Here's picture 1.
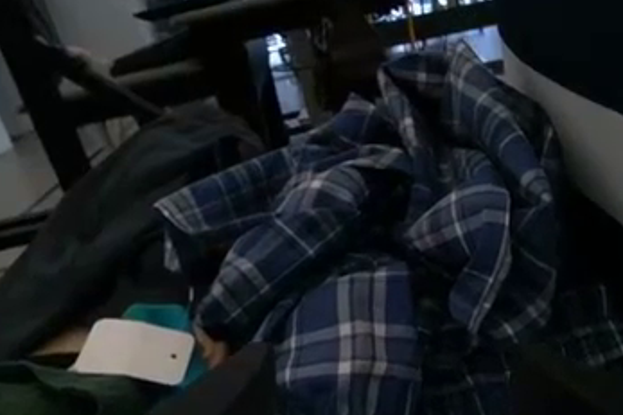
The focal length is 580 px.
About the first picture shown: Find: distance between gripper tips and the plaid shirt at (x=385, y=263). 7.2 inches
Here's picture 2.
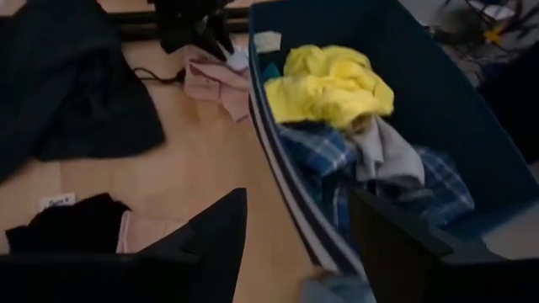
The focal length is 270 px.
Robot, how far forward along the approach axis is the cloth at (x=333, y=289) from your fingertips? 8.5 inches
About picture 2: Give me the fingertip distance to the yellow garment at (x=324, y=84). 14.1 inches
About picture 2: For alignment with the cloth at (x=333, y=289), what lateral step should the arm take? right by 3.2 inches
